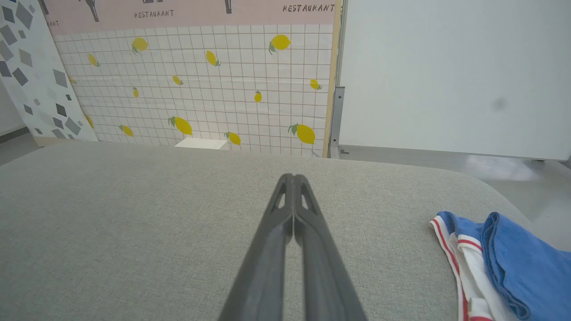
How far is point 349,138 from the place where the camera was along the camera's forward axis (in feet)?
3.76

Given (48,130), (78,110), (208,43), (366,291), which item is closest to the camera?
(366,291)

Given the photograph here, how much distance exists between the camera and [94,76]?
3.357 feet

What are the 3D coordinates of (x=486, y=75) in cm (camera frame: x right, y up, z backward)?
(84.2, 35.3, -89.7)

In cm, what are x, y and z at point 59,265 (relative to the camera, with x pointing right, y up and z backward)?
(-26.4, -12.4, -24.3)

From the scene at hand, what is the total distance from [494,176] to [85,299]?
5.056ft

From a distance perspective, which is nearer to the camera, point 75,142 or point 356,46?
point 75,142

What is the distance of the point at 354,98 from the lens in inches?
41.01

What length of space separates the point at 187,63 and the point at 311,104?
54.4 centimetres

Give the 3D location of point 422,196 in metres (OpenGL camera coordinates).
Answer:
(0.220, -0.060, -0.354)

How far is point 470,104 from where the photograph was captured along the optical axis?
96.3 centimetres

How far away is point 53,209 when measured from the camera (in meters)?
0.32

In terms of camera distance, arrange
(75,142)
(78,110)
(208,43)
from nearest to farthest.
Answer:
(75,142) < (208,43) < (78,110)

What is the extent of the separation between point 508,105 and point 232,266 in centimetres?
129.9

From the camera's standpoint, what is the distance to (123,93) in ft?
3.42

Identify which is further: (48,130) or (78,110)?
(48,130)

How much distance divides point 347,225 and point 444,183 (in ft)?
0.75

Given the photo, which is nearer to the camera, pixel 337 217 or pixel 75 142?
pixel 337 217

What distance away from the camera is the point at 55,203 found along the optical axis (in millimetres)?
333

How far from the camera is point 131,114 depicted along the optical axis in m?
1.10

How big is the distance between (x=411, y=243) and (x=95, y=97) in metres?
1.44

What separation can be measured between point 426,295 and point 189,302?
0.24 metres

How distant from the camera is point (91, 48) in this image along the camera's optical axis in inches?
37.47
